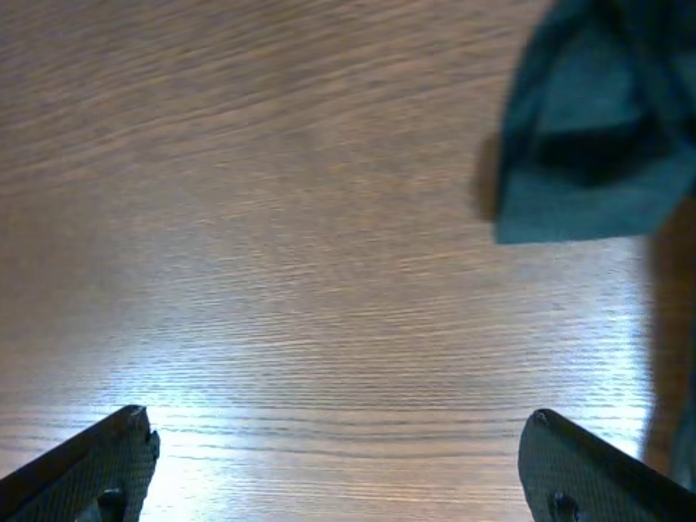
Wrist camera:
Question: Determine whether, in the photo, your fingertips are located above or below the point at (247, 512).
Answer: Above.

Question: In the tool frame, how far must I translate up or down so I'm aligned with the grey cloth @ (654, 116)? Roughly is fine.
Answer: 5 cm up.

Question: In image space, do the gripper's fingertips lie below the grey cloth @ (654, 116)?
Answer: Yes.

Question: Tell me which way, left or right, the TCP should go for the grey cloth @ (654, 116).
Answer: Right.

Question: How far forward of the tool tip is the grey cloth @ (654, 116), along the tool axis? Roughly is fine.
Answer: 8 cm.

